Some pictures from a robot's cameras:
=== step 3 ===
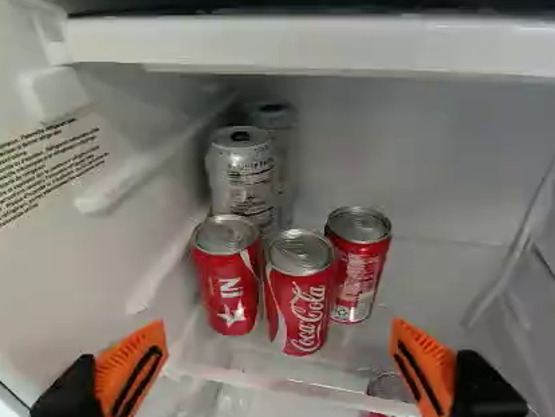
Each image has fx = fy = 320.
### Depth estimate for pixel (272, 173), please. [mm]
308 millimetres

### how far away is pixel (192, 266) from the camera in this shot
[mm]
305 millimetres

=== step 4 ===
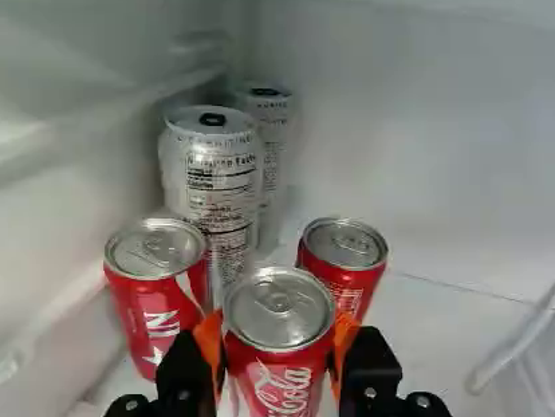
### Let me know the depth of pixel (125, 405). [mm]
109 millimetres

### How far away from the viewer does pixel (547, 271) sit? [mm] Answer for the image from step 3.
362 millimetres

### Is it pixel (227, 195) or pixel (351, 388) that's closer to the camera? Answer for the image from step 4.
pixel (351, 388)

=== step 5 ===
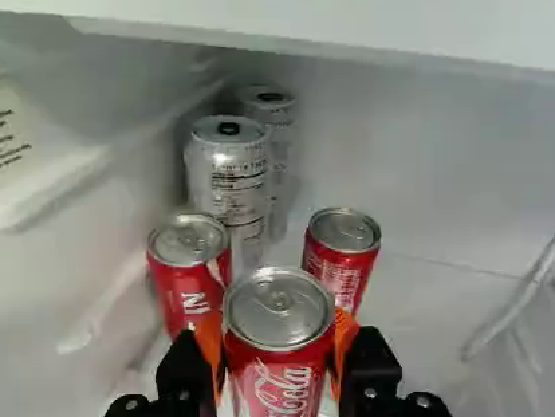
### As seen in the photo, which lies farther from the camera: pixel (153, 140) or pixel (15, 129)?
pixel (153, 140)

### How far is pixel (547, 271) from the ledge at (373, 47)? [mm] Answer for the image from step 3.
387 millimetres

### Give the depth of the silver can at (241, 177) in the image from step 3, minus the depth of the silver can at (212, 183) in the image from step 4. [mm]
92 millimetres

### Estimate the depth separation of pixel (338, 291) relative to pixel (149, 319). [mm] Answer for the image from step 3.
46 millimetres

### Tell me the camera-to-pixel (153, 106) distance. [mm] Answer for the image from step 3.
237 millimetres

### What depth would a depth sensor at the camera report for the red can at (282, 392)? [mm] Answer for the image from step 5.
125 millimetres

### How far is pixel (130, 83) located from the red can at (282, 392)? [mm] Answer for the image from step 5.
184 millimetres

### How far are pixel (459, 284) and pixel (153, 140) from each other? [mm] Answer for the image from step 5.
384 millimetres

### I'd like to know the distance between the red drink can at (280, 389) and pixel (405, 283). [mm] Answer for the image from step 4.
276 millimetres

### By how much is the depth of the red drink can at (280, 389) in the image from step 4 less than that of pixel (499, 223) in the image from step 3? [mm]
281 millimetres

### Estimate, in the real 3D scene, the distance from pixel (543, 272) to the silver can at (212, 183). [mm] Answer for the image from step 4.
340 millimetres

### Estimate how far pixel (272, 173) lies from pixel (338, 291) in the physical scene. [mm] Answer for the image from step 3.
125 millimetres

